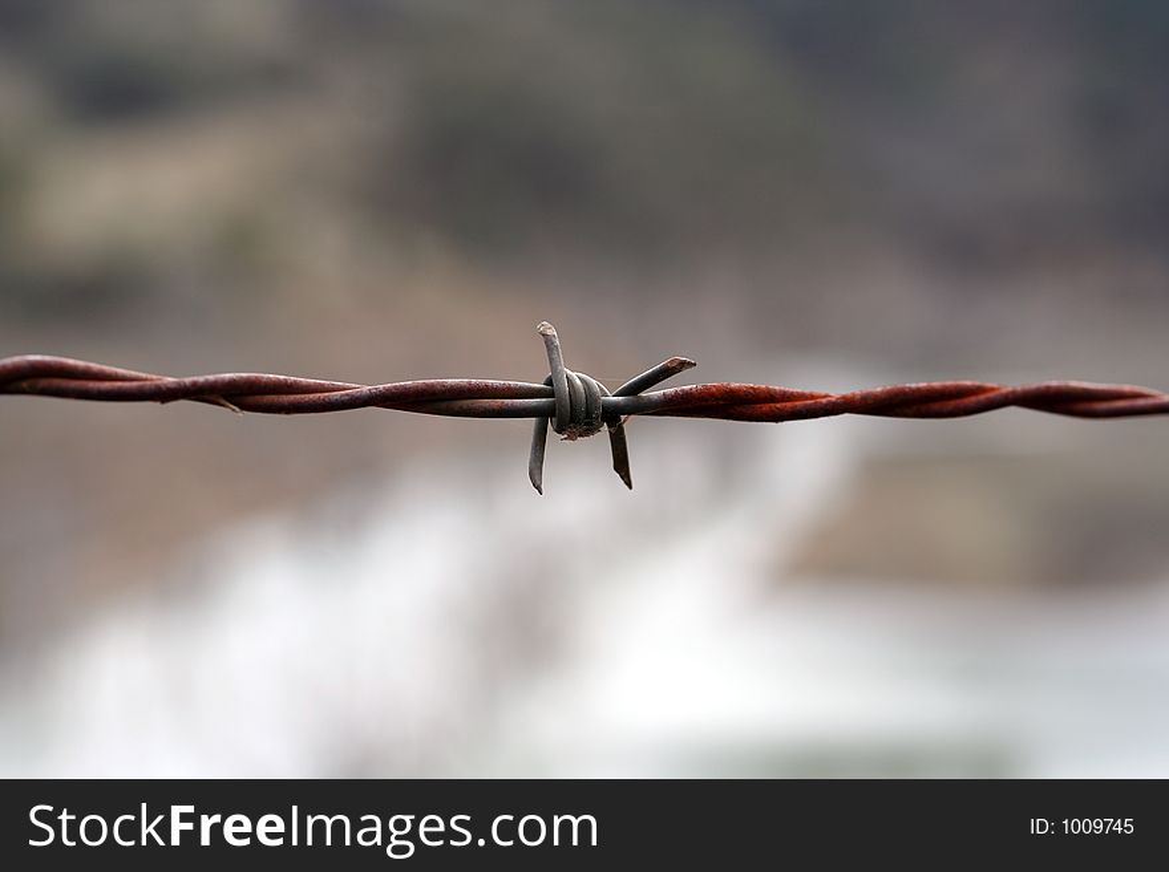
Depth to the wire knot seen at (587, 408), please. Report lengths in metres. Digits only. -> 0.23
How much is the width of the wire knot seen at (587, 408) in metres? Digits only. -> 0.03
